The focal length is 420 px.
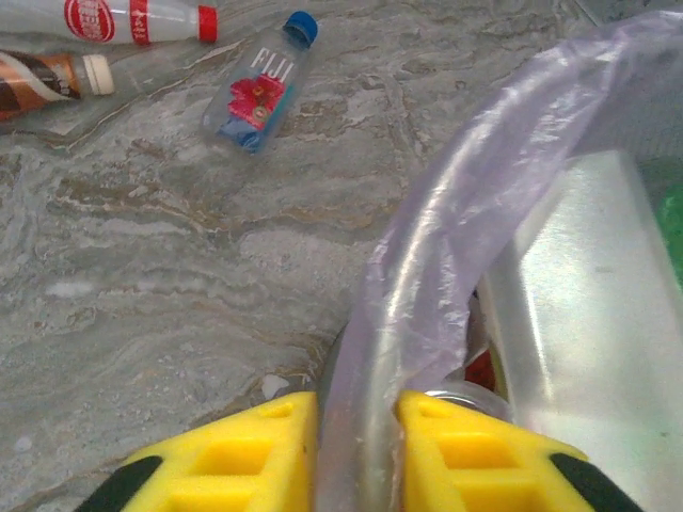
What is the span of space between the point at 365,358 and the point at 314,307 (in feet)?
0.941

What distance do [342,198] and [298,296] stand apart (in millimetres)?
103

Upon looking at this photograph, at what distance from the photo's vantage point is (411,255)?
91 millimetres

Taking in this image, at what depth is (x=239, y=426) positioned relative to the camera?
73 millimetres

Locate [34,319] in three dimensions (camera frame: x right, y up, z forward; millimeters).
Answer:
(-242, -49, 321)

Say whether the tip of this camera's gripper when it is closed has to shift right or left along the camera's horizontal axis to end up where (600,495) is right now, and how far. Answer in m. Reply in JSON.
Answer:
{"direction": "right", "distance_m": 0.031}

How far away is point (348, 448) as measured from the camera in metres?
0.079

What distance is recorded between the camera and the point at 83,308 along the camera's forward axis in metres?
0.329

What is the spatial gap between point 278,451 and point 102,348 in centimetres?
31.8

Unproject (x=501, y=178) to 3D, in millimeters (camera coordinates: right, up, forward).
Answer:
(42, 21, 114)

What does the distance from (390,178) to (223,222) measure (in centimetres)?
16.7

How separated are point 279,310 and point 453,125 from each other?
0.896 feet

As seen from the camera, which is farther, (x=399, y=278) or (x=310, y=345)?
(x=310, y=345)

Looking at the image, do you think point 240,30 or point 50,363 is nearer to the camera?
point 50,363

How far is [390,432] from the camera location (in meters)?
0.077

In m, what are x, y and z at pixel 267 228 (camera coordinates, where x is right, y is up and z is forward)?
(-0.072, 0.025, 0.379)

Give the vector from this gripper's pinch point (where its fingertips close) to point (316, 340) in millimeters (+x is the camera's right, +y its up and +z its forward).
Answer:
(-27, -37, 267)

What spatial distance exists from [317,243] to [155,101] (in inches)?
8.02

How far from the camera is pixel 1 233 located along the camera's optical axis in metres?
0.333

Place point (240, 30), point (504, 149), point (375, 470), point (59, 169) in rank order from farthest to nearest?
point (240, 30), point (59, 169), point (504, 149), point (375, 470)

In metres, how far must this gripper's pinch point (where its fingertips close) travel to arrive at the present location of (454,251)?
0.047

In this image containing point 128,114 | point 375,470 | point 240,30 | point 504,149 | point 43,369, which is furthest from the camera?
point 240,30

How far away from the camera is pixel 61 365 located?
316mm

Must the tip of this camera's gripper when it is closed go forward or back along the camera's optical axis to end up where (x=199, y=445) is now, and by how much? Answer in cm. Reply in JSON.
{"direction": "back", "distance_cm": 2.6}

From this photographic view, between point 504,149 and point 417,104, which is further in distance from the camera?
point 417,104

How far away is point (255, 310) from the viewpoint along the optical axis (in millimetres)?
356

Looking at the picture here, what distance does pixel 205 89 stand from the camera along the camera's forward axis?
0.405 metres
